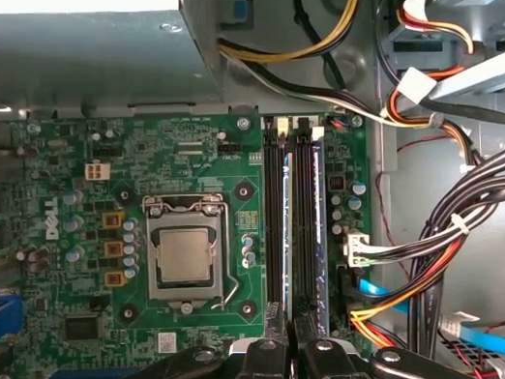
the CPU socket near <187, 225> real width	1.8 inches
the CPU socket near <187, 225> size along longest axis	2.6 inches
